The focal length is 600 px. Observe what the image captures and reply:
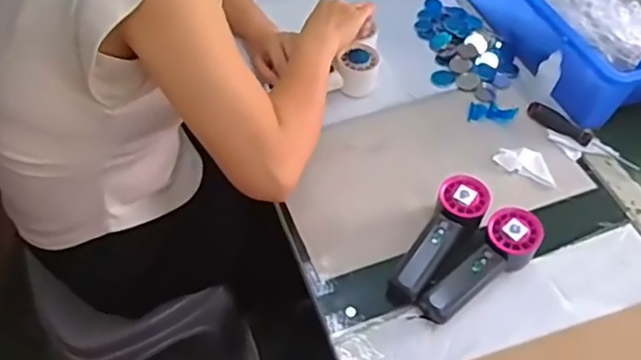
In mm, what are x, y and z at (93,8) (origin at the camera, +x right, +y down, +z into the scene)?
(-209, -158, 549)

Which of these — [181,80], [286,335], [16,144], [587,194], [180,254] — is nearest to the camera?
[181,80]

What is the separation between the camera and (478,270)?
0.641 metres

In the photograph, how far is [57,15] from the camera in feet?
1.886

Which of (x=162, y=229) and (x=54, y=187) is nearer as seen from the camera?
(x=54, y=187)

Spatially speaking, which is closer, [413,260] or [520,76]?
[413,260]

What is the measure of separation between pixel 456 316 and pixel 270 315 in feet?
1.953

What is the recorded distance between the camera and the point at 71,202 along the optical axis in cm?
71.7

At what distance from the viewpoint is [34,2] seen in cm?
56.4

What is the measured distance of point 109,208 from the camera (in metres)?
0.729

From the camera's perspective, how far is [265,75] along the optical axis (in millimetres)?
801

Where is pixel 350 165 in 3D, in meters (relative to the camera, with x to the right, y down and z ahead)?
(0.038, -0.018, 0.752)

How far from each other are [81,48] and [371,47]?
406 millimetres

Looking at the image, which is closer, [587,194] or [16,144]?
[16,144]

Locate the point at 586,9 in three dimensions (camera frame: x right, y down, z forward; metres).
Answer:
(0.360, -0.231, 0.807)

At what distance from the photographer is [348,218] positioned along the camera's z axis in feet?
2.320

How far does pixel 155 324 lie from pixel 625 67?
0.773 metres

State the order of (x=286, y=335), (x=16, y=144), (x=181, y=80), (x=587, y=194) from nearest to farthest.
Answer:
(x=181, y=80) < (x=16, y=144) < (x=587, y=194) < (x=286, y=335)

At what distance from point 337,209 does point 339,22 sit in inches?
9.39

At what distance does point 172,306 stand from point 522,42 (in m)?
0.670

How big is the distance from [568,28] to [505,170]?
0.199 m

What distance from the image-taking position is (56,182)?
70.3 cm

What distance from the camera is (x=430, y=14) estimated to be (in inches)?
37.53
